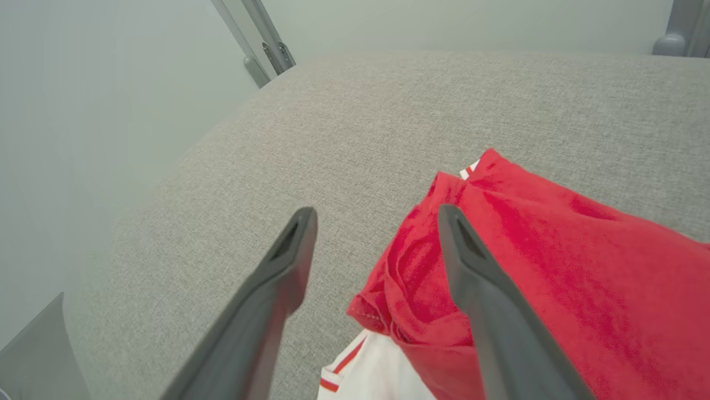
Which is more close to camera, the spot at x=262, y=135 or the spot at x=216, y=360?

the spot at x=216, y=360

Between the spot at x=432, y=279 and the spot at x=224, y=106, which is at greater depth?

the spot at x=224, y=106

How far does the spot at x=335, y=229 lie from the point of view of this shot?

roughly 0.250 metres

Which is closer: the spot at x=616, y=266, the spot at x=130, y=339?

the spot at x=616, y=266

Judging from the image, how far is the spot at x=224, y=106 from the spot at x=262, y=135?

roughly 0.760 metres

